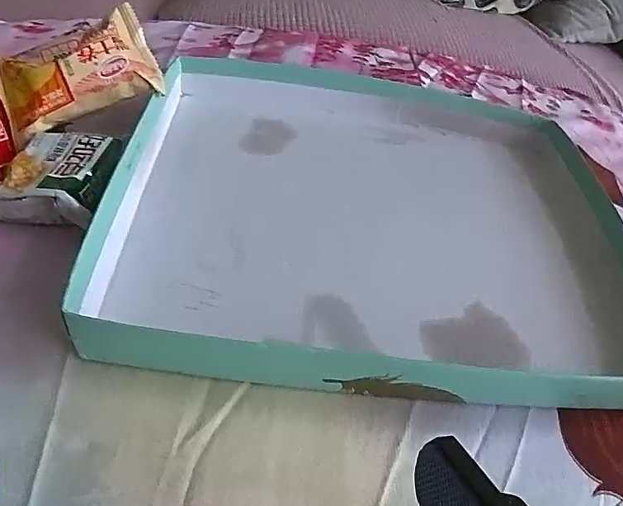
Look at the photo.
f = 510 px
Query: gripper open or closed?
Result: can't tell, only partly in view
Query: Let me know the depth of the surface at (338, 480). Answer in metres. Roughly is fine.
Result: That's 0.17 meters.
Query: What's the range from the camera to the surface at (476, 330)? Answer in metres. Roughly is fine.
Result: 0.23 meters from the camera.
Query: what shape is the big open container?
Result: It's a shallow rectangle with low sides.
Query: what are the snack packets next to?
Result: They're next to the left side of the green open-top box.
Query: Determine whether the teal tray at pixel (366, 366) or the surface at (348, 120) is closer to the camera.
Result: The teal tray at pixel (366, 366), by the look of it.
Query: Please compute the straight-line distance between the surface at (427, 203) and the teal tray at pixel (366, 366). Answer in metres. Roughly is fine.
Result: About 0.14 meters, straight-line.
